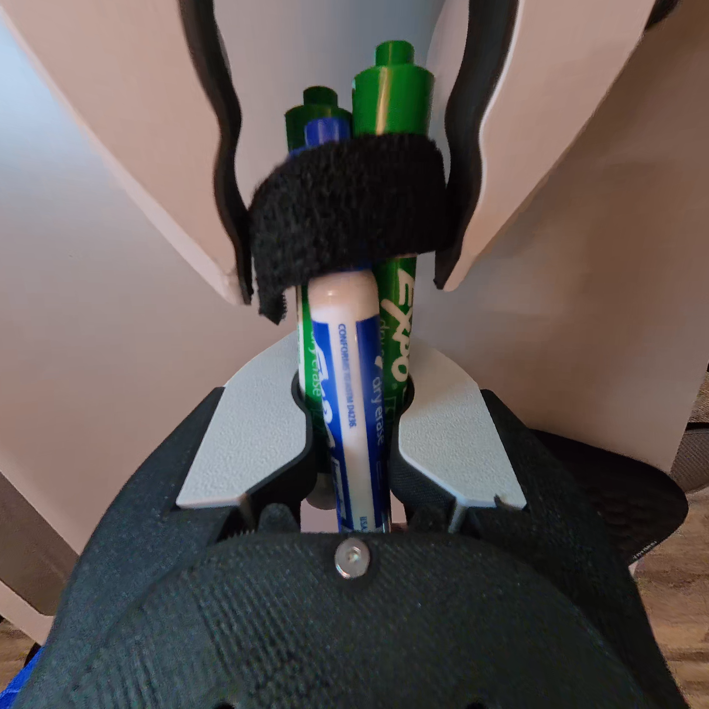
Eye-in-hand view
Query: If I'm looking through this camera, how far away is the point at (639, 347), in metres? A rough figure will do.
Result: The depth is 0.18 m.
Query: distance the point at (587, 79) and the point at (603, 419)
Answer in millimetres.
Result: Somewhere around 226 mm.
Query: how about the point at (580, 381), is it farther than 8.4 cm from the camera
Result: Yes
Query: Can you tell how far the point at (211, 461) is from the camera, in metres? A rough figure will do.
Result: I'd say 0.07 m.
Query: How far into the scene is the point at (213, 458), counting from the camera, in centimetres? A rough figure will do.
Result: Its depth is about 7 cm.
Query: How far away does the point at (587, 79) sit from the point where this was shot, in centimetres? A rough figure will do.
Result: Approximately 5 cm.
